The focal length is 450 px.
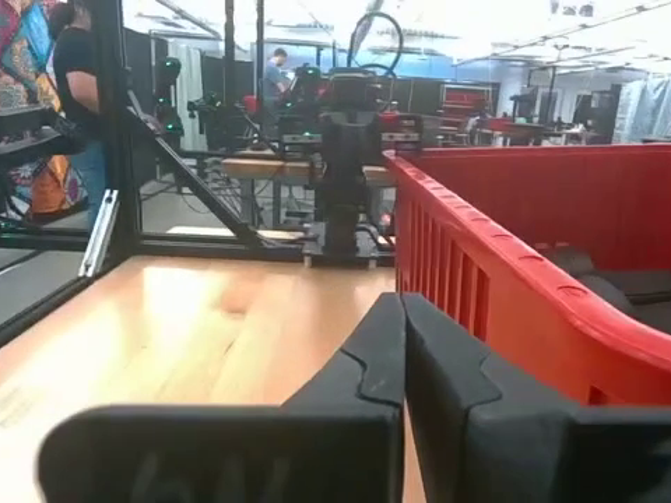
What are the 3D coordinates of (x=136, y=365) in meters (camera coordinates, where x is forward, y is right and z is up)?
(0.469, -0.202, -0.116)

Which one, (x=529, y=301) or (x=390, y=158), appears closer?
(x=529, y=301)

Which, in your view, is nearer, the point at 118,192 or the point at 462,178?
the point at 462,178

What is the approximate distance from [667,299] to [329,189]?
491 mm

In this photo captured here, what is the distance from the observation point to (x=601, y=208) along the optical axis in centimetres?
63.4

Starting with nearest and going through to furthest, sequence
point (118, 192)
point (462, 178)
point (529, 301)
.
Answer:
point (529, 301) < point (462, 178) < point (118, 192)

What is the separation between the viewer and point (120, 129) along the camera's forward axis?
2.350ft

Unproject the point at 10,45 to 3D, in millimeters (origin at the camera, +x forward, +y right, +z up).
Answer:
(3103, -2176, 1384)

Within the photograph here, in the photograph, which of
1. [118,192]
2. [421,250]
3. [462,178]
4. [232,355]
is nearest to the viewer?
[421,250]

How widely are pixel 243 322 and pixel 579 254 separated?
438 millimetres

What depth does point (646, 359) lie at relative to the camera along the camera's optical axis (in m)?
0.110

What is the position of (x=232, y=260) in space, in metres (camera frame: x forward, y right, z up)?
(0.785, -0.175, -0.015)

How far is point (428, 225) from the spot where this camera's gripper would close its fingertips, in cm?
24.9

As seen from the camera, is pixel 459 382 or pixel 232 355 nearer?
pixel 459 382

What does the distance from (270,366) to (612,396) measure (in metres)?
0.390

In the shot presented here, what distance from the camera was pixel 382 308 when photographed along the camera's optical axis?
9.6cm

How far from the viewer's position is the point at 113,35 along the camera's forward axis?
2.218ft

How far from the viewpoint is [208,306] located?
1.989 ft

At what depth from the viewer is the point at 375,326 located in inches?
3.38

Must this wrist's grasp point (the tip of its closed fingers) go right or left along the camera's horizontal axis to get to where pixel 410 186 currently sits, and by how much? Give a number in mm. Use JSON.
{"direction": "right", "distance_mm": 54}

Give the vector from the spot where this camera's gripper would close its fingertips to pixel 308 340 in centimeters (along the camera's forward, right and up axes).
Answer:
(41.6, -4.6, -8.4)

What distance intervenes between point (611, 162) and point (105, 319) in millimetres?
705

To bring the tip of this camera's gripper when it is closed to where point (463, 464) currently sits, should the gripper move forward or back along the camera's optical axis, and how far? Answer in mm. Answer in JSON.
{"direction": "back", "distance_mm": 48}

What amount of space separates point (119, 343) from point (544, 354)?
18.85 inches

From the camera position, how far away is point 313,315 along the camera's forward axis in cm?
59.0

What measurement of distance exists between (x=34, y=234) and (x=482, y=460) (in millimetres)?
927

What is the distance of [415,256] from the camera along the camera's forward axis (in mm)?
401
